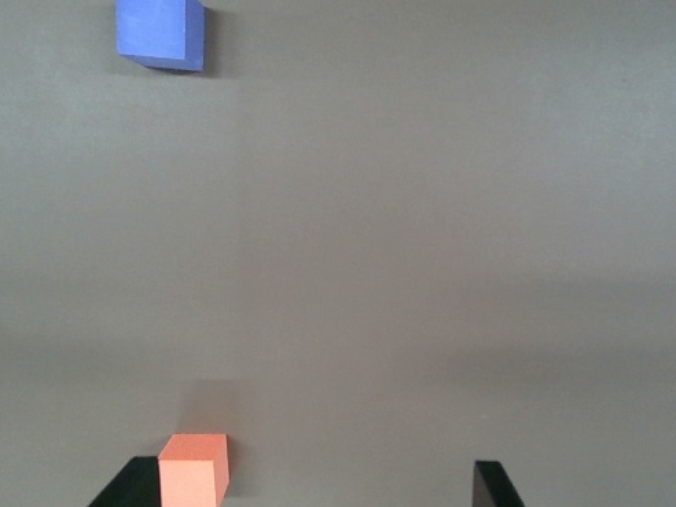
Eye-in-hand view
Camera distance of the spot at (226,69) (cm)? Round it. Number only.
53

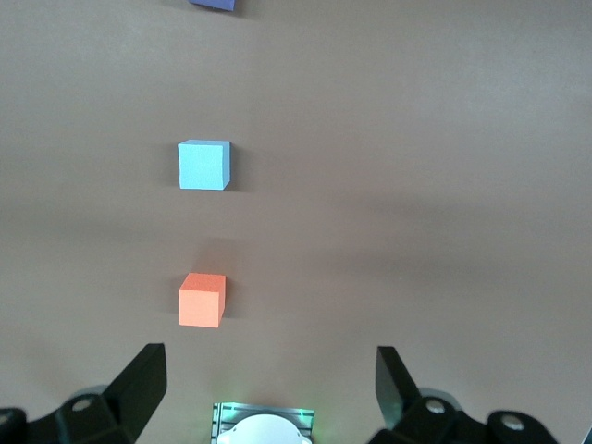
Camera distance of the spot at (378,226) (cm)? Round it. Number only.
57

